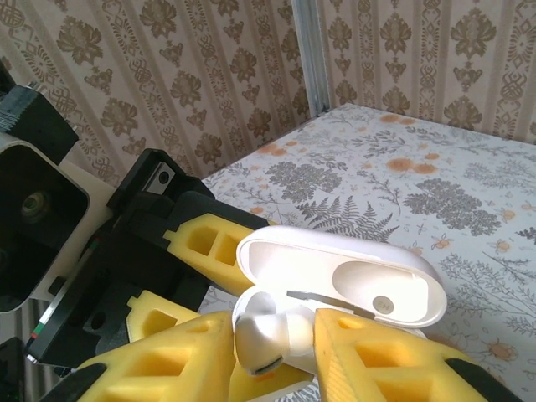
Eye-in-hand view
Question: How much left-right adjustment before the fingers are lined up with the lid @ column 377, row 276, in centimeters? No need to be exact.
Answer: 3 cm to the right, roughly.

